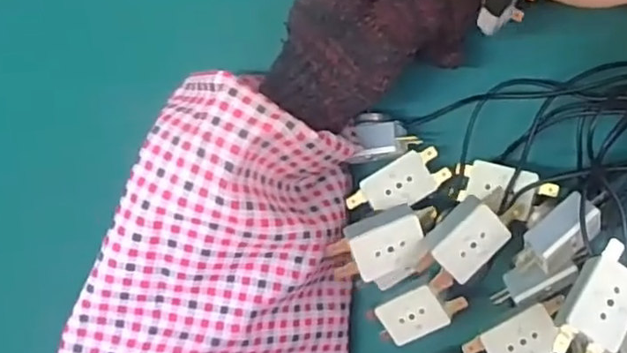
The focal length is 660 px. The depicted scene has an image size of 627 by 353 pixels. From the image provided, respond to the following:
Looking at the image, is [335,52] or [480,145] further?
[480,145]

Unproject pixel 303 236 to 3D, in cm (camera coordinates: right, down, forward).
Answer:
(-0.3, 3.1, 35.3)

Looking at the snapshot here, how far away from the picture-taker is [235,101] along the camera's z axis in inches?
13.12

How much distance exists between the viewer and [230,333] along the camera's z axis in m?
0.351

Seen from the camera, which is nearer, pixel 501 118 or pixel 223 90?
pixel 223 90

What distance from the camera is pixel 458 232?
0.330 metres

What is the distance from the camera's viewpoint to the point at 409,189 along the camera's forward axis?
373 mm

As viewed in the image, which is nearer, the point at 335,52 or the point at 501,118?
the point at 335,52

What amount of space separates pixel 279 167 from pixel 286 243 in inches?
1.56

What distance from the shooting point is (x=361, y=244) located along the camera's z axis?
0.342m

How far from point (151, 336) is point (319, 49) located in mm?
167

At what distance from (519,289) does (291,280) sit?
122 millimetres

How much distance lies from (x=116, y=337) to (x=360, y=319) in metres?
0.134

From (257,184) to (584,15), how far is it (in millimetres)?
211

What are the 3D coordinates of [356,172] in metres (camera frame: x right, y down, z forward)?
(0.027, -0.002, 0.401)

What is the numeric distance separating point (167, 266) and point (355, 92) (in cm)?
12.8

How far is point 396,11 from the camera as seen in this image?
1.095 feet

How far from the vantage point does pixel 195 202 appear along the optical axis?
12.95 inches

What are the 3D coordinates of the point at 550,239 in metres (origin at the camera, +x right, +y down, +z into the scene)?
(0.118, 0.031, 0.313)

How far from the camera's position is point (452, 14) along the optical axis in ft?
1.127

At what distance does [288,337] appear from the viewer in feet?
1.244
